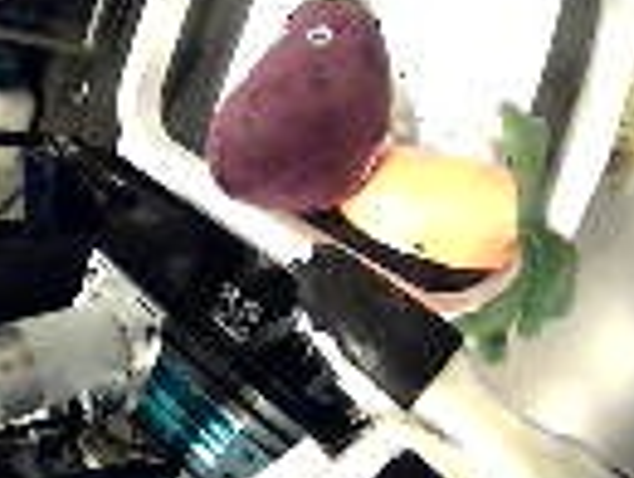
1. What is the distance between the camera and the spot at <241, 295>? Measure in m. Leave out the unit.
0.388
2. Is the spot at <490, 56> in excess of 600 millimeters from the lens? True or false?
false
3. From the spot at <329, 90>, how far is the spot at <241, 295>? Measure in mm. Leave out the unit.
256
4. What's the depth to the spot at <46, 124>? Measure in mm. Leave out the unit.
1453
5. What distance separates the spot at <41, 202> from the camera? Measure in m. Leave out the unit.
1.049
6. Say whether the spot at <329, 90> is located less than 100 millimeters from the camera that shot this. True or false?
false
